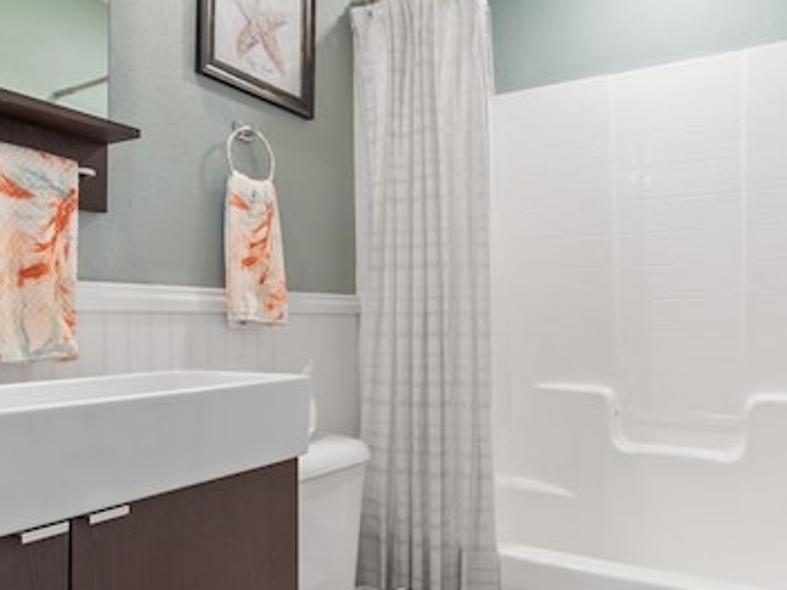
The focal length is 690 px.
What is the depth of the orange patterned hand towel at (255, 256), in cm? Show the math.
Edges: (252, 177), (258, 323)
Physical span ≈ 33.5 cm
Apparent span = sqrt((258 - 252)^2 + (323 - 177)^2) = 146 px
Distance = focal length * physical span / apparent span = 690 * 33.5 / 146 = 158.3 cm
